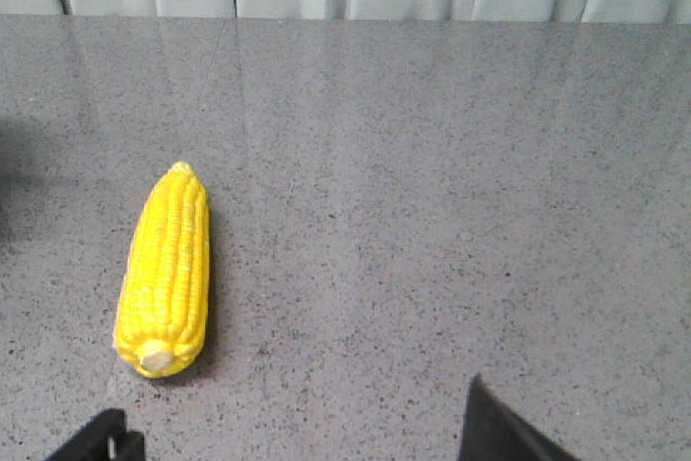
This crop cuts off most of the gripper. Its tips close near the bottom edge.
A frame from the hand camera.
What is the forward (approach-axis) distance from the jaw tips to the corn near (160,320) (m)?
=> About 0.188 m
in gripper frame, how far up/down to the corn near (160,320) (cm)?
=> 5.8 cm down
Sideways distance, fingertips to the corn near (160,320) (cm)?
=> 6.8 cm left
